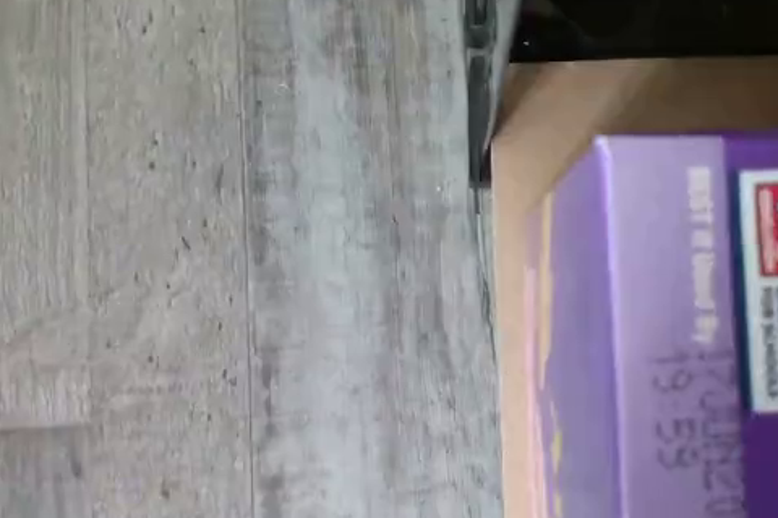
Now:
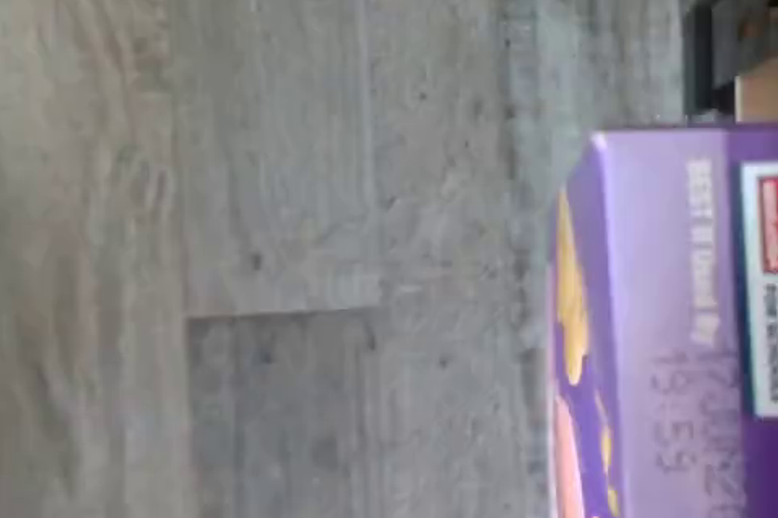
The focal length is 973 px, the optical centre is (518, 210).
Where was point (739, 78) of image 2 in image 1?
[494, 143]
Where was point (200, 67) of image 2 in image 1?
out of view
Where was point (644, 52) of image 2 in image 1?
[423, 114]
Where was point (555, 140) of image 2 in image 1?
[313, 217]
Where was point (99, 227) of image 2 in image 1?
out of view
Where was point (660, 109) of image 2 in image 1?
[441, 179]
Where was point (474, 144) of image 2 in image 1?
[213, 223]
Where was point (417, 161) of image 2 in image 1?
[142, 243]
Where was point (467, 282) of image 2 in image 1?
[200, 391]
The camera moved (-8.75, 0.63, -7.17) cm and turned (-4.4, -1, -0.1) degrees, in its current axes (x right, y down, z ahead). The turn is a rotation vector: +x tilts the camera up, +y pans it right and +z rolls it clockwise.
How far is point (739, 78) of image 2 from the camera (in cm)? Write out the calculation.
Same point in image 1: (494, 143)
Lens distortion: small
With the camera's turn undone = (494, 143) rotated by (4.4, 1, 0.1) degrees = (511, 67)
Parallax in x = 511 - 739 = -228 px
Pixels from centre = 511 - 518 = -7 px
Depth = (focal length · move right - pixels from centre · move ahead) / parallax = (973 · (-8.75) - (-7) · (-7.17)) / (-228) = (-8513.75 - 50.19) / (-228) = -8563.94 / (-228) = 37.6 cm
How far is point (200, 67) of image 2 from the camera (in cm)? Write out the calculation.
Same point in image 1: out of view, so can't triangulate
Depth by eye ≈ 43.2 cm
